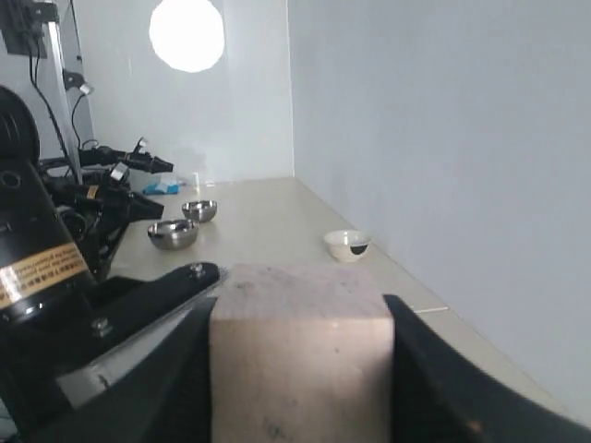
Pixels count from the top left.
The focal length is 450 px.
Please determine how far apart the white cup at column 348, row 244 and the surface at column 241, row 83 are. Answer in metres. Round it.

1.2 m.

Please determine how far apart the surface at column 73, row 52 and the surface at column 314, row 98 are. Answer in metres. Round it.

1.0 m.

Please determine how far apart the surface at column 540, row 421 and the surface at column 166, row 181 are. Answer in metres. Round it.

2.1 m.

